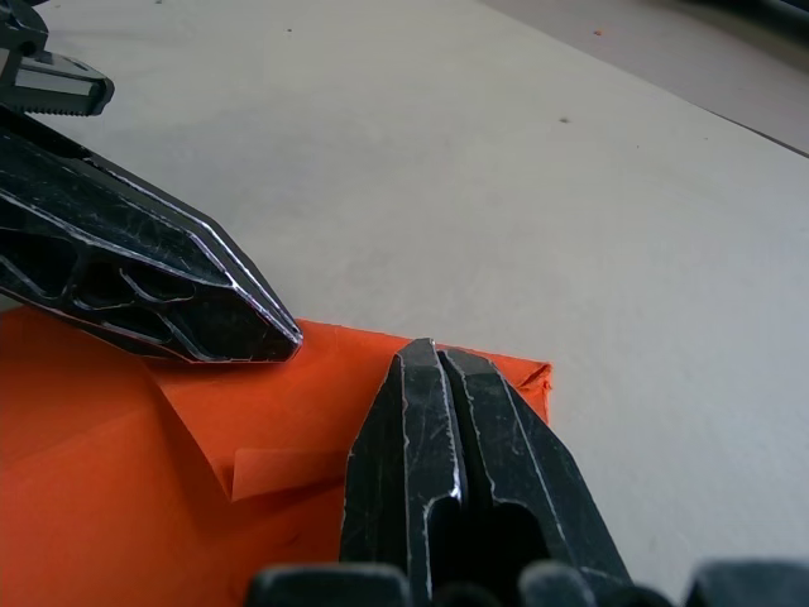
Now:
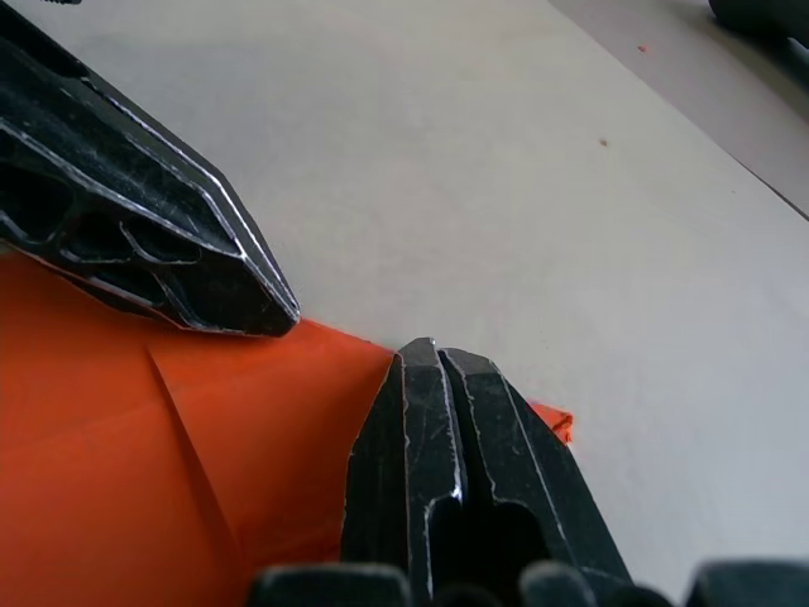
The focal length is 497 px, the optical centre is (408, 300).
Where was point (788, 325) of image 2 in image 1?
[788, 254]
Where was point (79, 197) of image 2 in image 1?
moved
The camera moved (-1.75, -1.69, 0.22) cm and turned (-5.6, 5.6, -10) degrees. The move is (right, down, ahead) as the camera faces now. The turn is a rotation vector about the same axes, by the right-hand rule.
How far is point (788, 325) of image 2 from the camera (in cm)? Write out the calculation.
Match in image 1: (788, 254)
Lens distortion: small
Without the rotation = (788, 254) rotated by (5.6, -5.6, 10) degrees = (725, 268)
Parallax in x = 725 - 788 = -63 px
Pixels from centre = 725 - 408 = 317 px
Depth = (focal length * move right - pixels from centre * move ahead) / parallax = (497 * (-1.75) - 317 * 0.22) / (-63) = (-869.75 - 69.74) / (-63) = -939.49 / (-63) = 14.9 cm
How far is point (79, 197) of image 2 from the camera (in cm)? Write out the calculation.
Match in image 1: it moved, so can't triangulate
Depth by eye: about 7.1 cm
